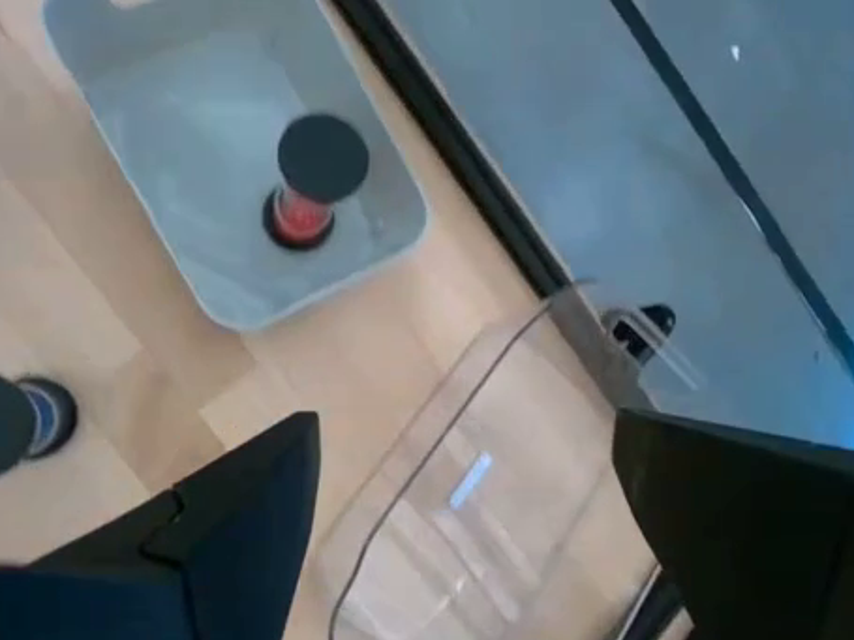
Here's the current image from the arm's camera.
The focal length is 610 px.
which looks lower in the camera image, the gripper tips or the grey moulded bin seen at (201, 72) The gripper tips are lower in the camera image.
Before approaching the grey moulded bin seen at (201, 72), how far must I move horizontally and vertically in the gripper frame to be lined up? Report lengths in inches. Shift 6.0 in to the left and 3.1 in up.
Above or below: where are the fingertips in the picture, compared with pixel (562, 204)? The fingertips appear below pixel (562, 204) in the picture.
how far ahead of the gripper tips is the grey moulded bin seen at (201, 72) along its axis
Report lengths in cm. 32.9 cm from the fingertips.
